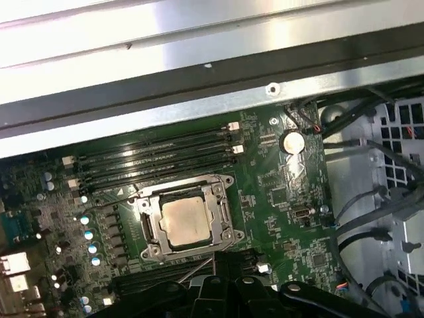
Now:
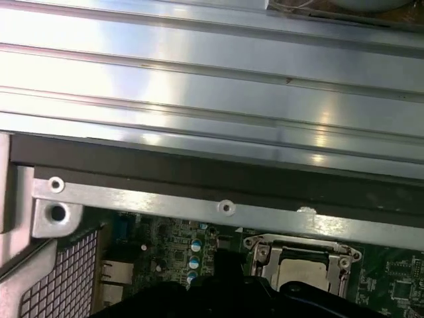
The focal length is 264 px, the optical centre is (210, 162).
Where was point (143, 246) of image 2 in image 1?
[37, 234]
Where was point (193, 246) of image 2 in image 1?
[81, 220]
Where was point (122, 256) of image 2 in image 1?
[17, 249]
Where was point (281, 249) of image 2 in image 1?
[158, 196]
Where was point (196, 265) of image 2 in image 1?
[91, 235]
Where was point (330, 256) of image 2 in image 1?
[203, 188]
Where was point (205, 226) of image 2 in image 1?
[89, 199]
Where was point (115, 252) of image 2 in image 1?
[12, 248]
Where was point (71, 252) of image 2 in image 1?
out of view
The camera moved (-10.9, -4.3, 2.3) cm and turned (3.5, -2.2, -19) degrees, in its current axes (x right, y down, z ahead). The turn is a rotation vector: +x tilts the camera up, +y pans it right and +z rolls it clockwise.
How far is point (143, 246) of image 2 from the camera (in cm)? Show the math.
Match in image 1: (37, 234)
Lens distortion: small
With the camera's turn undone = (37, 234) rotated by (-3.5, 2.2, 19) degrees = (33, 191)
Parallax in x = 33 - 143 = -110 px
Pixels from centre = 33 - 210 = -177 px
Depth = (focal length * move right - pixels from centre * move ahead) / parallax = (264 * (-10.9) - (-177) * 2.3) / (-110) = (-2877.6 - (-407.1)) / (-110) = -2470.5 / (-110) = 22.5 cm
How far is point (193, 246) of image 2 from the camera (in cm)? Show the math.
Match in image 1: (81, 220)
Lens distortion: small
With the camera's turn undone = (81, 220) rotated by (-3.5, 2.2, 19) degrees = (78, 192)
Parallax in x = 78 - 193 = -115 px
Pixels from centre = 78 - 210 = -132 px
Depth = (focal length * move right - pixels from centre * move ahead) / parallax = (264 * (-10.9) - (-132) * 2.3) / (-115) = (-2877.6 - (-303.6)) / (-115) = -2574 / (-115) = 22.4 cm
